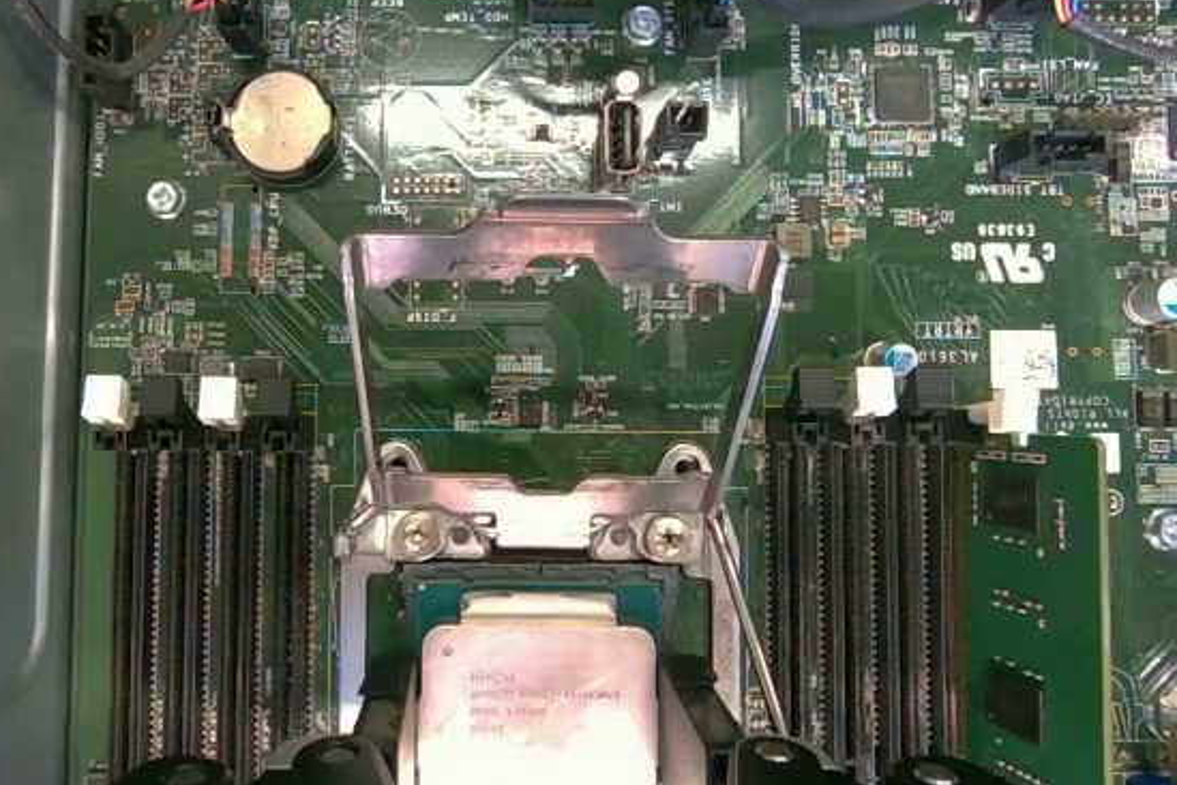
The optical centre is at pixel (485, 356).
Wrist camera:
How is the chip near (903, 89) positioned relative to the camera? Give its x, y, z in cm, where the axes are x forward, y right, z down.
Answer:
(16.7, 8.3, -5.3)
